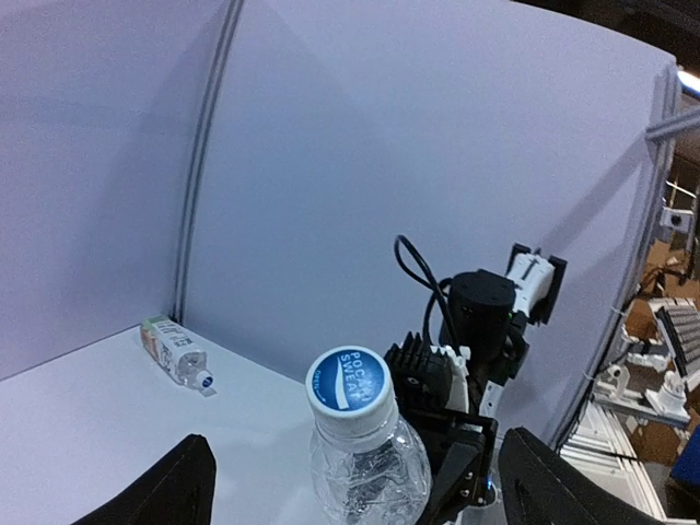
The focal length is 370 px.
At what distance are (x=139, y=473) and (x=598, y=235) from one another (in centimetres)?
89.9

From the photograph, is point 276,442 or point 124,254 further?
point 124,254

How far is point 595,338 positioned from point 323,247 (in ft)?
1.994

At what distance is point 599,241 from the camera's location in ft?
2.009

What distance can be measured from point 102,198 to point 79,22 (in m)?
0.345

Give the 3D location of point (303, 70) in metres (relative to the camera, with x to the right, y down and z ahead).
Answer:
(-0.085, -0.402, 0.742)

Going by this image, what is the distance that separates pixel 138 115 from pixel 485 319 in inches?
28.75

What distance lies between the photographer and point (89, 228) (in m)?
0.624

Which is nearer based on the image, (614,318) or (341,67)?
(614,318)

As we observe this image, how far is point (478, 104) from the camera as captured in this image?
64.8 cm

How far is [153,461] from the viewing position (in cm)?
47.8

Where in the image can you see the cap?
(350, 385)

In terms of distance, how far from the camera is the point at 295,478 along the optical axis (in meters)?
0.532

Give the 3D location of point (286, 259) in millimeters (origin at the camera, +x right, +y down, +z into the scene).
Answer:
(-125, 7, 820)

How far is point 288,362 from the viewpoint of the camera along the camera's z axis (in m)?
0.860

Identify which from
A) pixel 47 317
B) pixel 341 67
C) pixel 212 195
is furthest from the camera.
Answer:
pixel 212 195

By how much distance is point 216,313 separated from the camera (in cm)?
90.6

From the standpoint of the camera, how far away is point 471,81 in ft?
2.112
